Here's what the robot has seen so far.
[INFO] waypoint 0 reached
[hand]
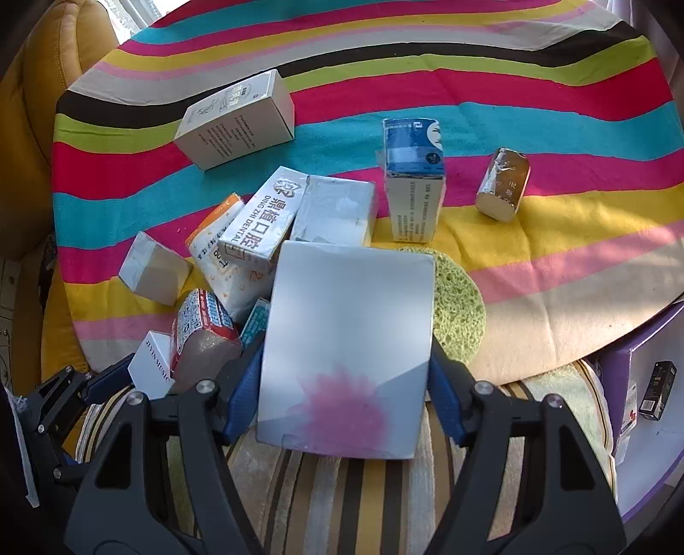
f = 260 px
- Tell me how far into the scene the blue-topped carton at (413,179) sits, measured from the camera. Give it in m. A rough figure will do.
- Approx. 0.10 metres
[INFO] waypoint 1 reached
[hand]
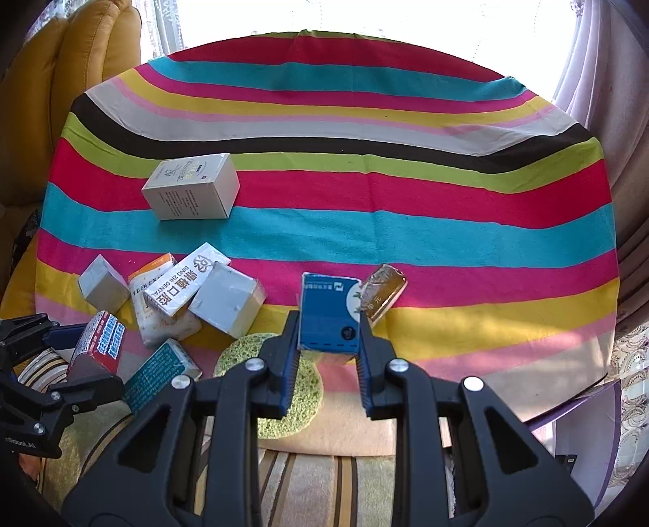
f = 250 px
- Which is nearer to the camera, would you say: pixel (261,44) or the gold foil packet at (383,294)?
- The gold foil packet at (383,294)
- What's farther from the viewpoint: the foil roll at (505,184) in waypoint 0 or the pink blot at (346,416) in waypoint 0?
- The foil roll
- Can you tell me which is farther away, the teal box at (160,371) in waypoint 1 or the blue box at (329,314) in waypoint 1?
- The teal box
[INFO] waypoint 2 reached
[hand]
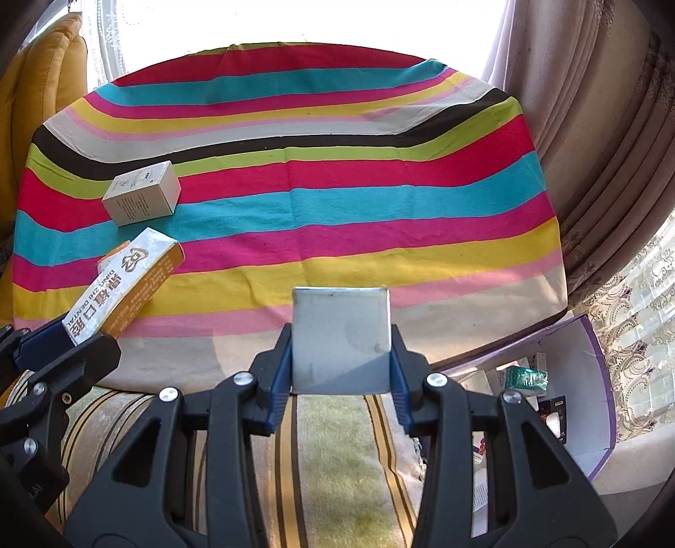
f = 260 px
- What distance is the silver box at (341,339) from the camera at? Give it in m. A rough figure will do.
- Approx. 0.10 metres
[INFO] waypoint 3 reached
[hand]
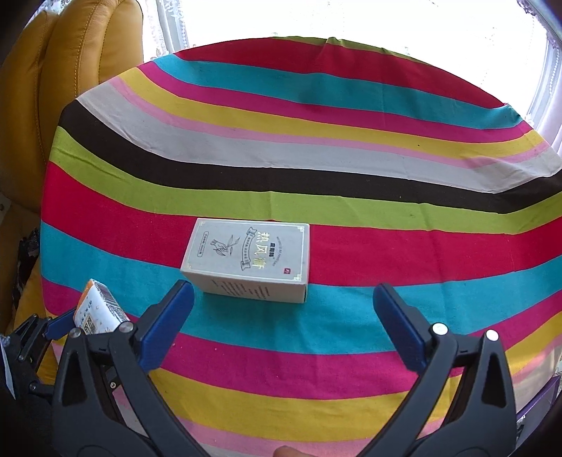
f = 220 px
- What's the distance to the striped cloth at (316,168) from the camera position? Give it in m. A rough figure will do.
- Approx. 0.28 metres
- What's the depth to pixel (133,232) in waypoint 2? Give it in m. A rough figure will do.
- Approx. 0.25 metres
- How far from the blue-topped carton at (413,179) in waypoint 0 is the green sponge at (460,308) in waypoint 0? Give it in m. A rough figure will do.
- Approx. 0.07 metres
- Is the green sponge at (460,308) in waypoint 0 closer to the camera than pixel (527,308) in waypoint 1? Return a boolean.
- True
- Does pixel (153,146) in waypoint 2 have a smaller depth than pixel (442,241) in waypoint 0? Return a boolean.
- False
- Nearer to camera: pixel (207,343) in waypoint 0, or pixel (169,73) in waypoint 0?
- Pixel (207,343) in waypoint 0
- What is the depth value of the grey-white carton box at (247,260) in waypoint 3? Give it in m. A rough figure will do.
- Approx. 0.15 metres
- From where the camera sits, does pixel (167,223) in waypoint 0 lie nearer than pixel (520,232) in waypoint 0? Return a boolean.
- False
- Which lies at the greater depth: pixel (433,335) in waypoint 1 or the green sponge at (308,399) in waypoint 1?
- Pixel (433,335) in waypoint 1
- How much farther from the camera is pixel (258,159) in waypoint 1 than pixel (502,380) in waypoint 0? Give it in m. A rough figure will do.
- 0.18 metres
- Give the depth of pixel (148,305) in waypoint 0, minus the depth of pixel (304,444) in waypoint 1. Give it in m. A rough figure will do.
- 0.04 metres
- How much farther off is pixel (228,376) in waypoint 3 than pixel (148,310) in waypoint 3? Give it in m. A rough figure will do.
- Approx. 0.07 metres
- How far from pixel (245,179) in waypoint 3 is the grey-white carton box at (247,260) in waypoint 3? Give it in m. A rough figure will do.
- Approx. 0.15 metres
